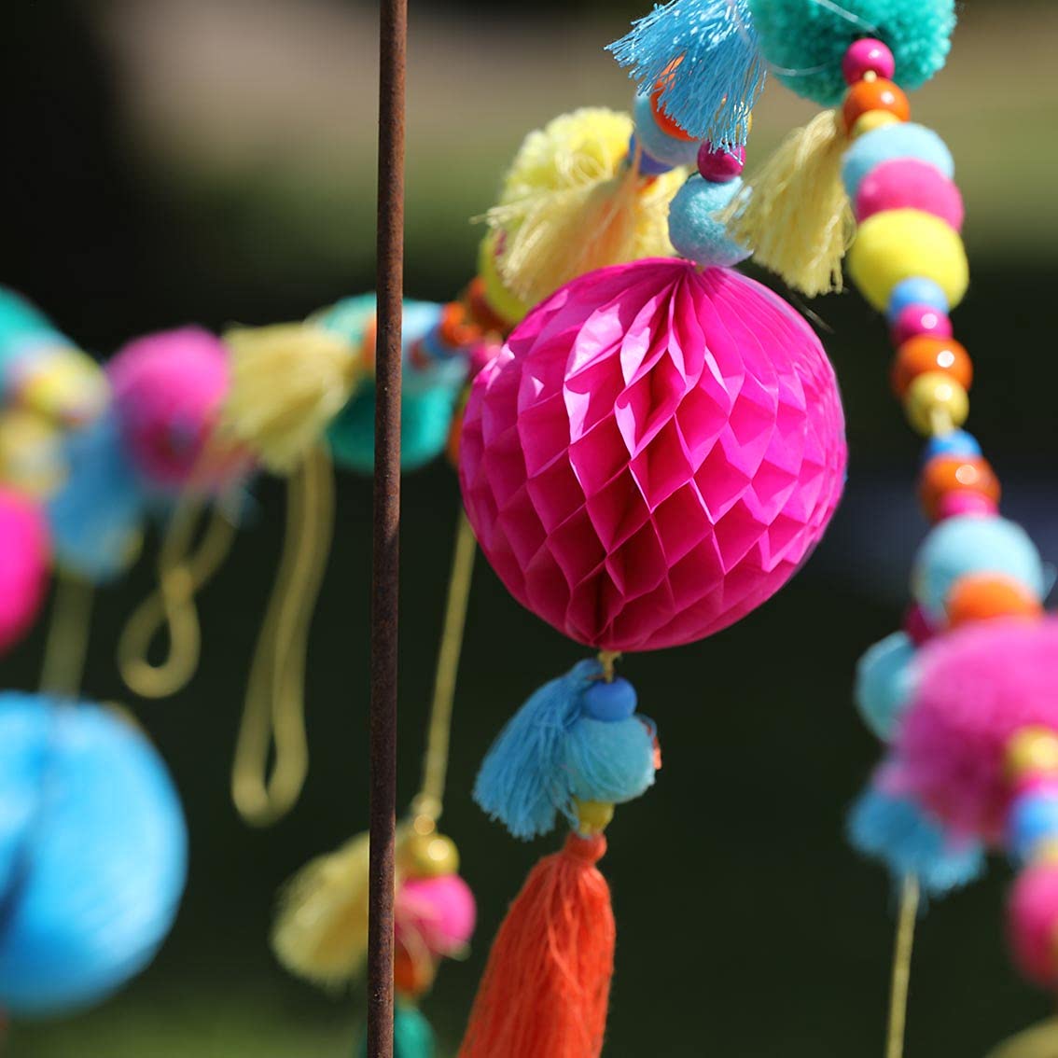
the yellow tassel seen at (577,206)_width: 4.4 cm.
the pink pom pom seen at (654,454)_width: 9.8 cm.
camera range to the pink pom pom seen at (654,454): 59.0 cm.
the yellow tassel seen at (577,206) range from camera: 67.3 cm.
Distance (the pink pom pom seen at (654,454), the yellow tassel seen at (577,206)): 11.0 cm.
